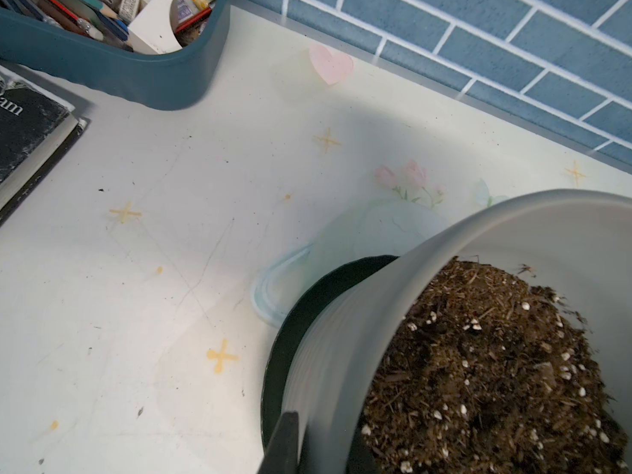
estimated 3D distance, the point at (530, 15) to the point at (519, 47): 32 mm
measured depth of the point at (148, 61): 217 mm
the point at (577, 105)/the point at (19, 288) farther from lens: the point at (577, 105)
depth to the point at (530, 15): 308 mm
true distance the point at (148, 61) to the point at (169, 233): 120 mm
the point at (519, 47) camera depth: 335 mm
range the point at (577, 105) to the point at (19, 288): 605 mm
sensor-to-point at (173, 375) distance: 212 mm
